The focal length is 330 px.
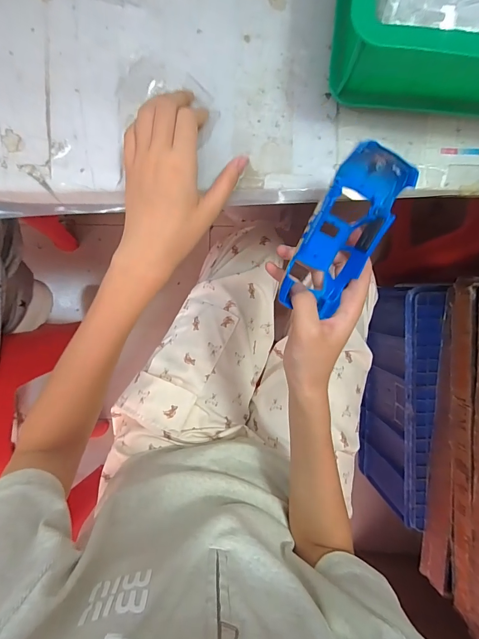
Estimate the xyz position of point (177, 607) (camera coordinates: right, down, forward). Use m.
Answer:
(-0.043, 0.200, 0.229)

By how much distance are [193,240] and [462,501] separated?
72.3 cm

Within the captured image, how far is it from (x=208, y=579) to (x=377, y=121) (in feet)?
1.33

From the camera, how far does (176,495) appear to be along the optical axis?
352 millimetres

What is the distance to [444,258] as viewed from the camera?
0.76 metres

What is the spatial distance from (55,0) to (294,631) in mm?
529

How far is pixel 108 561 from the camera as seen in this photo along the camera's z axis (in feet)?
0.84

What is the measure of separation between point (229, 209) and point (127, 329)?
0.69 metres

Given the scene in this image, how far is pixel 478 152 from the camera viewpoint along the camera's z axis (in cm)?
29.5

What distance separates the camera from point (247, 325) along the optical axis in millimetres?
519

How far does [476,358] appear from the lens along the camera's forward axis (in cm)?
59.9

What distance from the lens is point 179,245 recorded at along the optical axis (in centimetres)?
26.8

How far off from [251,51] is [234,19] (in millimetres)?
30

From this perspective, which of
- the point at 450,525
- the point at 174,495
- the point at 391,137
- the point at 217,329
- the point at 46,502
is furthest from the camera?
the point at 450,525

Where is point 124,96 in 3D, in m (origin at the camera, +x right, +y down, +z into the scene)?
(-0.099, -0.193, 0.290)

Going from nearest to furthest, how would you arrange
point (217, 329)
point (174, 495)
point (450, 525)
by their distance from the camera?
1. point (174, 495)
2. point (217, 329)
3. point (450, 525)

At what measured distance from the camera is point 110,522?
0.925 feet

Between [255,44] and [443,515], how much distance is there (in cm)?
85.9

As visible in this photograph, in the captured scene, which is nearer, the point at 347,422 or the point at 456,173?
the point at 456,173

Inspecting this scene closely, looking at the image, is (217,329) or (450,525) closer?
(217,329)

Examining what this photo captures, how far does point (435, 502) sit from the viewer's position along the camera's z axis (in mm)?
712

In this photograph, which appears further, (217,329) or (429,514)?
(429,514)

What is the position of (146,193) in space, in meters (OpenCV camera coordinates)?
(-0.071, -0.096, 0.255)
